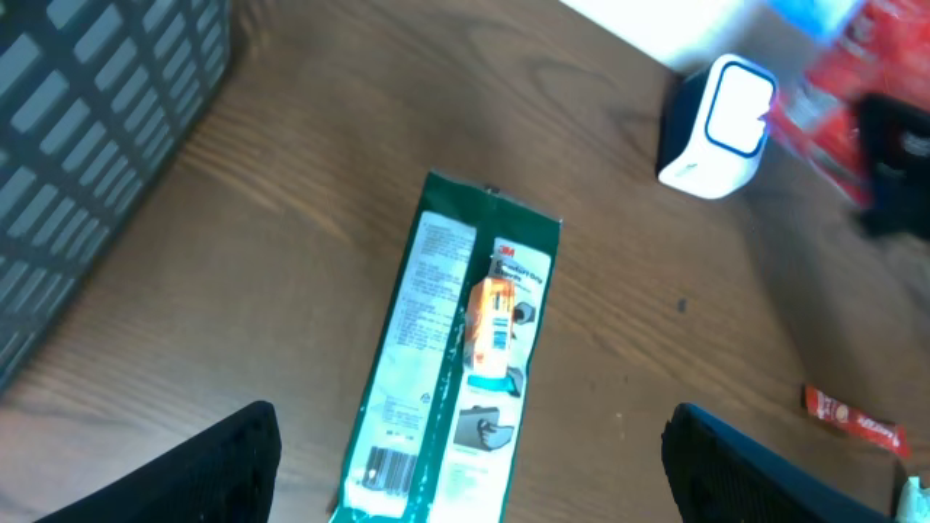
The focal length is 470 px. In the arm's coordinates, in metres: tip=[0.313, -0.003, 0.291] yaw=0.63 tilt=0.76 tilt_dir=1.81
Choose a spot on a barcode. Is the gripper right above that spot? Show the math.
Barcode: pixel (388, 469)
Spot straight below the gripper: (335, 388)
Error right in the picture ≈ 0.042 m
Error up in the picture ≈ -0.059 m
Picture right, in the arm's axes = (cos(yaw), sin(yaw)) = (cos(0.63), sin(0.63)) = (0.808, 0.589)
Picture up, in the arm's axes = (-sin(yaw), cos(yaw)) = (-0.589, 0.808)
Move = error right × picture right + error up × picture up = 0.042 × (0.808, 0.589) + (-0.059) × (-0.589, 0.808) = (0.069, -0.023) m
Target = tip + move = (0.313, -0.003) + (0.069, -0.023) = (0.382, -0.026) m
Distance to move = √(0.069² + (-0.023)²) = 0.073 m
Lined up (within 0.02 m)? 0.073 ≥ 0.02, so no
